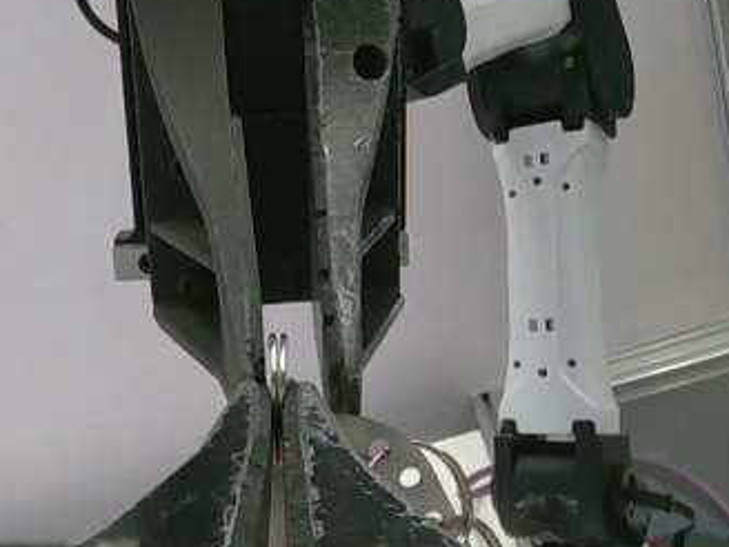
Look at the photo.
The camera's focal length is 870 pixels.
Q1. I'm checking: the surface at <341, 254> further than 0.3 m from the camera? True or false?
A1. false

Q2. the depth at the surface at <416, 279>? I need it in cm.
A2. It's roughly 83.8 cm from the lens.

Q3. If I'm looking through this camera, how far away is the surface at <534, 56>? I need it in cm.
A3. It's roughly 53.7 cm from the lens.

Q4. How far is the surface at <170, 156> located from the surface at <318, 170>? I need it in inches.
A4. I get 1.8 in.

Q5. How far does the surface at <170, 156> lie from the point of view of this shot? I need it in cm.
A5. Somewhere near 21.2 cm.

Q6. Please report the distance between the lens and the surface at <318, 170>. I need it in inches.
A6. Roughly 7.3 in from the viewpoint.

